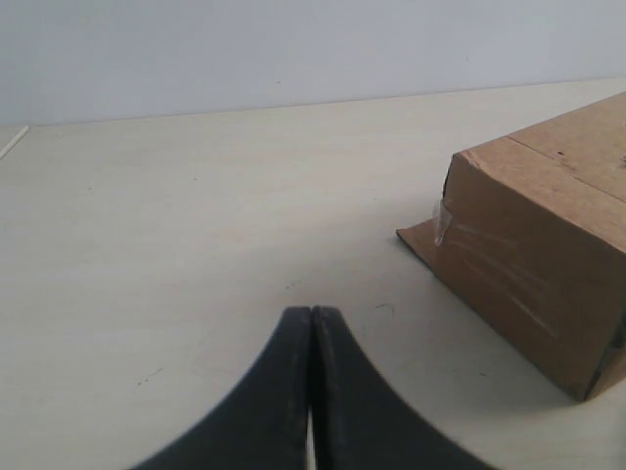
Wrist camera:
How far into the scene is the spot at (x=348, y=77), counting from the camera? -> about 65.5 cm
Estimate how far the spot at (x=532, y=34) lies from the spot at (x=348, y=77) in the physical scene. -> about 24.4 cm
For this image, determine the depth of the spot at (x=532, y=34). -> about 63.5 cm
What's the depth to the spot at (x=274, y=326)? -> about 34.5 cm
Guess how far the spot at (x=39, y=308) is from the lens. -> about 37.6 cm
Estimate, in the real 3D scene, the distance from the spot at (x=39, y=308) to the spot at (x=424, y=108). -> about 49.1 cm
